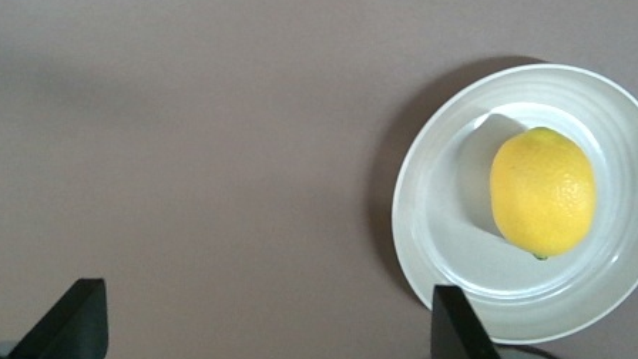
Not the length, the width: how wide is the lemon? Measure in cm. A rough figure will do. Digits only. 6
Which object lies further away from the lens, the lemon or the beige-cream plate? beige-cream plate
